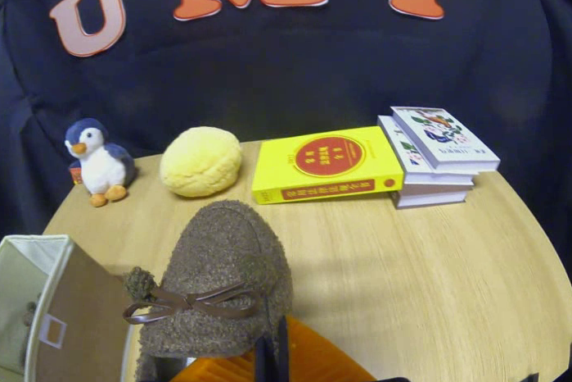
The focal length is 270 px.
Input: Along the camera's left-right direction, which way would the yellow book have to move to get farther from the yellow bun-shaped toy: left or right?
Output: right
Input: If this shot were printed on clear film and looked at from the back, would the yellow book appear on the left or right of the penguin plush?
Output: left
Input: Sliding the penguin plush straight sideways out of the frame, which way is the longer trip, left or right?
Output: right
